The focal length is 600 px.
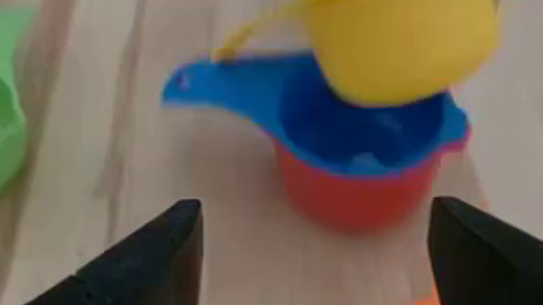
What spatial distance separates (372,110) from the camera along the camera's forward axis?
0.29m

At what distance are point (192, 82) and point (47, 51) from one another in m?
0.14

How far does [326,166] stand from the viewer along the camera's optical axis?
25.4 centimetres

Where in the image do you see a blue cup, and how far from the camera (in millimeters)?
[356, 125], 288 millimeters

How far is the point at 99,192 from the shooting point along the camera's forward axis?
30.8 cm

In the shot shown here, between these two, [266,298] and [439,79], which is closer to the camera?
[439,79]

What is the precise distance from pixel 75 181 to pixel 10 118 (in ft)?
0.16

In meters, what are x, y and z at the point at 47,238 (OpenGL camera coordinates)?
(-0.110, -0.042, -0.292)

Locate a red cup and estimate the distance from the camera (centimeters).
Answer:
(350,194), 26.7 centimeters

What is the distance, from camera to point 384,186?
10.15 inches

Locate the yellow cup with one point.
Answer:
(413, 17)

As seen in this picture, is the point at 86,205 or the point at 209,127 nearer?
the point at 86,205

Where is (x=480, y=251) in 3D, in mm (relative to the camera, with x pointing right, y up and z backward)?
(30, -14, -86)

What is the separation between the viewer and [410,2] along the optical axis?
8.46 inches

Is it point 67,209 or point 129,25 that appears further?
point 129,25

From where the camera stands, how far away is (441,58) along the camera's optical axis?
0.23 m

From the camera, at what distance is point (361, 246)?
0.962 ft

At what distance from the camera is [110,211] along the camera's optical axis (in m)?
0.30

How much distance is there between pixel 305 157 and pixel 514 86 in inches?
6.59

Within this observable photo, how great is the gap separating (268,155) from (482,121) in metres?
0.12
